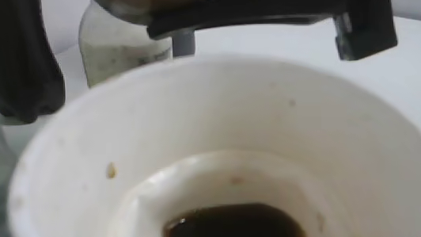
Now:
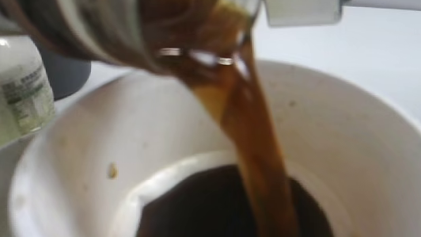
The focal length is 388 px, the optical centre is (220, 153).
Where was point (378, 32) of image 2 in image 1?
out of view
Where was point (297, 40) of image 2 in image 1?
[405, 54]
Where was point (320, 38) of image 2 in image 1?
out of view
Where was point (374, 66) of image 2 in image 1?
out of view
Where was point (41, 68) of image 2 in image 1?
[170, 48]
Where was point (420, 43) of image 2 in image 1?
out of view
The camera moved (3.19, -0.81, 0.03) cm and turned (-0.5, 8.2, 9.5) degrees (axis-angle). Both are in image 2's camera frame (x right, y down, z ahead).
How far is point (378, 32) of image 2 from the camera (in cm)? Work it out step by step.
Same point in image 1: out of view, so can't triangulate
Estimated depth ≈ 48.6 cm
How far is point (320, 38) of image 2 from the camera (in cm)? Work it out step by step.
Same point in image 1: out of view, so can't triangulate
Estimated depth ≈ 48.0 cm
